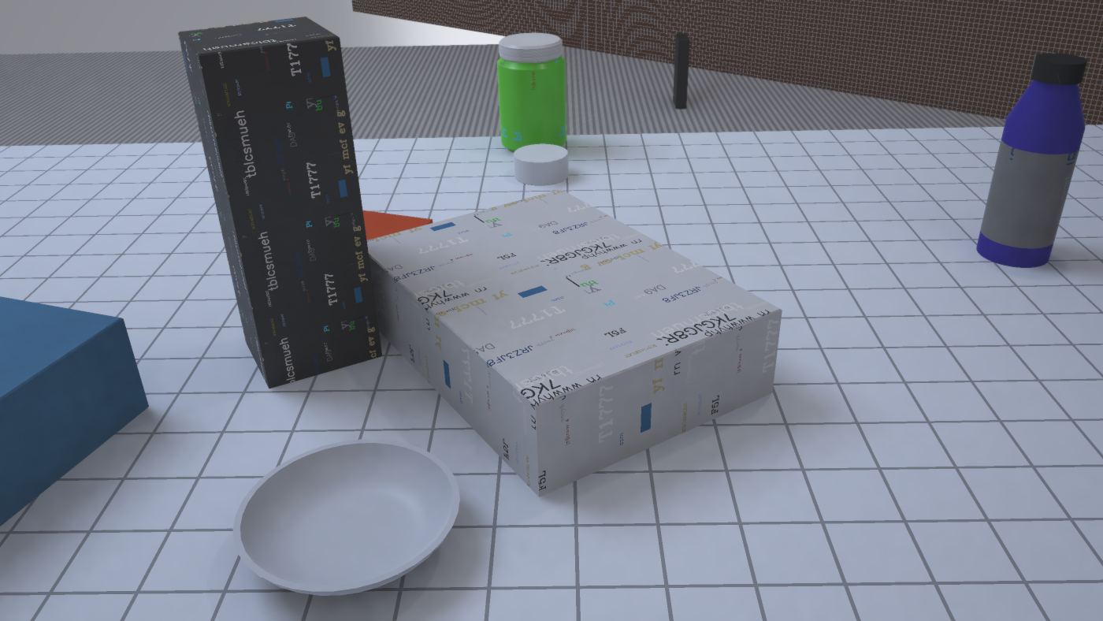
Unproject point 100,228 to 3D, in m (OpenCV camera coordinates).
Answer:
(-0.363, -0.066, 0.724)

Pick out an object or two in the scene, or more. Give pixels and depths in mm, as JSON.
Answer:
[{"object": "cylinder", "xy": [540, 164], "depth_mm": 776}, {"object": "bottle", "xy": [1034, 165], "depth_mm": 595}]

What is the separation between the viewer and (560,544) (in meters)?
0.40

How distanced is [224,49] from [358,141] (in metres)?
0.47

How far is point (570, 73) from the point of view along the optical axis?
4.47 meters

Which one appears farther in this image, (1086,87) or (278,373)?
(1086,87)

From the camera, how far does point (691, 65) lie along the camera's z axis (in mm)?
4525

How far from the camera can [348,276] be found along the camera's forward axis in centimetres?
51.1

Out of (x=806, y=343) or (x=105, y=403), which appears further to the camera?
(x=806, y=343)

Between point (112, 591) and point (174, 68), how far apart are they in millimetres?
4905

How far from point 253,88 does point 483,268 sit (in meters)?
0.16

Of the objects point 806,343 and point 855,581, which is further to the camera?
point 806,343

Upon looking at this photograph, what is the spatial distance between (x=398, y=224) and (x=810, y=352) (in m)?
0.34

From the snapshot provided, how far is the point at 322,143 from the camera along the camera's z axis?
0.47 m

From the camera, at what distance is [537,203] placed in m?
0.61

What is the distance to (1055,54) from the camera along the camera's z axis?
591mm

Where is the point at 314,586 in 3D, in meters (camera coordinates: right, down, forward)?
(-0.094, 0.110, 0.358)

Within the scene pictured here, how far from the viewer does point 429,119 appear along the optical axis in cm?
386.6
